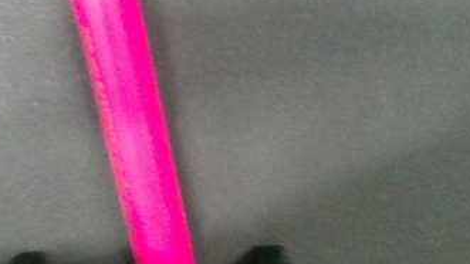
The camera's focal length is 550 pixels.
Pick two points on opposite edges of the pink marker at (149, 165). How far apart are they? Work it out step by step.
Actual size ≈ 1.5 cm
Opposite edges: (114, 173), (173, 160)
Size in pixels = sqrt((173 - 114)^2 + (173 - 160)^2) = 60 px
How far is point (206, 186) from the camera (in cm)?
15.0
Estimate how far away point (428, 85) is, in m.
0.147
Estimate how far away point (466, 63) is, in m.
0.146
